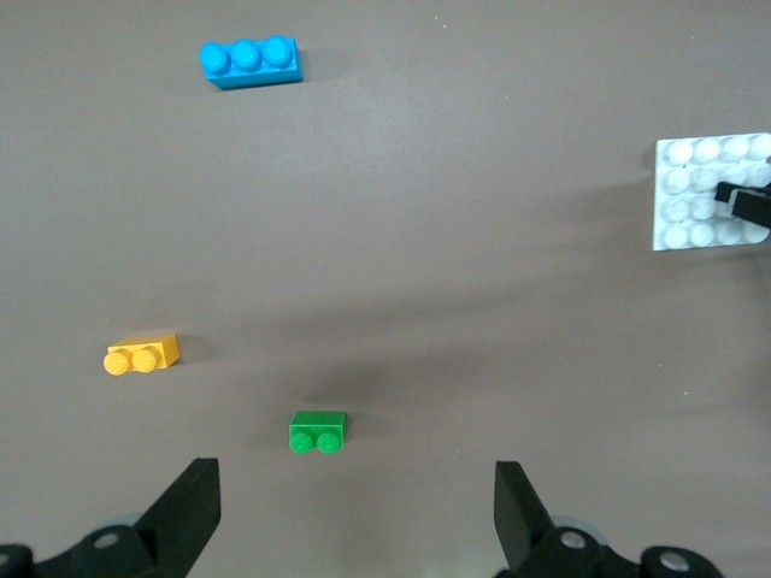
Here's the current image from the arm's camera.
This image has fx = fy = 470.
Which direction in the picture, right or left, would the green two-stud brick at x=319, y=430 travel if it were pushed directly toward the gripper?
right
Would the block at x=245, y=63 mostly fit inside a crop of the image's left half?
yes
